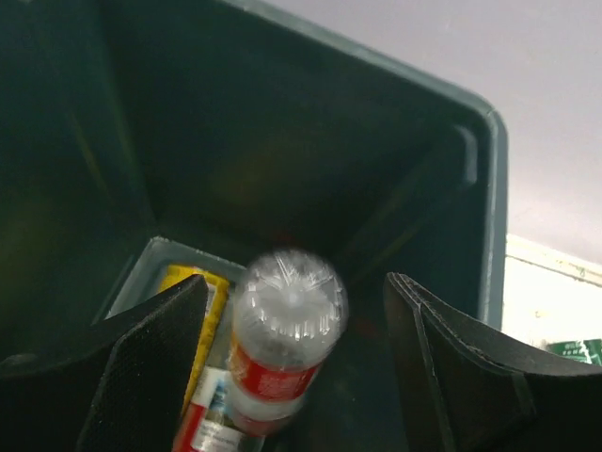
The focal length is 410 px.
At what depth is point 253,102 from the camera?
26.6cm

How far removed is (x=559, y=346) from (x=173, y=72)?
1.851ft

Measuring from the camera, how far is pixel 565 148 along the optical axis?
0.45m

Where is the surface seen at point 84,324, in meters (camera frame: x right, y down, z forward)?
(-0.212, 0.097, 0.403)

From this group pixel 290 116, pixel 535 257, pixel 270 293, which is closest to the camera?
pixel 270 293

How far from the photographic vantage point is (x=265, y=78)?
24.7 centimetres

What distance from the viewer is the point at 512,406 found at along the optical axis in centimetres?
5.6

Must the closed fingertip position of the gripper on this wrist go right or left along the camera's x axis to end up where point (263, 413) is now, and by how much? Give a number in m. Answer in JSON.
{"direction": "left", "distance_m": 0.021}

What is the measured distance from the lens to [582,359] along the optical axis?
1.635 feet

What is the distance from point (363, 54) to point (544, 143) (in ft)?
1.10

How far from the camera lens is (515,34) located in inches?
13.89

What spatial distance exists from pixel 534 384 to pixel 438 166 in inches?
8.47

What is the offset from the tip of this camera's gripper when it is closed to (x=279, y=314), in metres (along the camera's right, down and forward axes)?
(-0.009, 0.026, 0.063)

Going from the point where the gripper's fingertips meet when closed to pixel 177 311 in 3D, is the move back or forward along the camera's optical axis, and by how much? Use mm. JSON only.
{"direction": "back", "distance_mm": 30}

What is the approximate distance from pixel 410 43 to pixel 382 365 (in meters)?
0.30

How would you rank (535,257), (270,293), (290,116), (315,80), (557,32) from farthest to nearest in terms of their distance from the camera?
1. (535,257)
2. (557,32)
3. (290,116)
4. (315,80)
5. (270,293)

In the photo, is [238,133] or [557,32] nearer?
[238,133]

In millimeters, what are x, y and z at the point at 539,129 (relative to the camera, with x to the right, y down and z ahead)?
(260, -105, 435)

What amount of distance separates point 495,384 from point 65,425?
0.225 ft

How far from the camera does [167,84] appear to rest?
27.5 cm

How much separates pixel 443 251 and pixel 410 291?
114mm

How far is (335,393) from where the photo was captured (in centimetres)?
29.8

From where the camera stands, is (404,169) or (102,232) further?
(102,232)

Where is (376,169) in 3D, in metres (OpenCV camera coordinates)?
(0.053, -0.040, 0.284)

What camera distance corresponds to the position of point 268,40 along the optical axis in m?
0.23

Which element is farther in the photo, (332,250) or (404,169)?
(332,250)

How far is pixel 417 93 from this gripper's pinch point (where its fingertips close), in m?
0.14
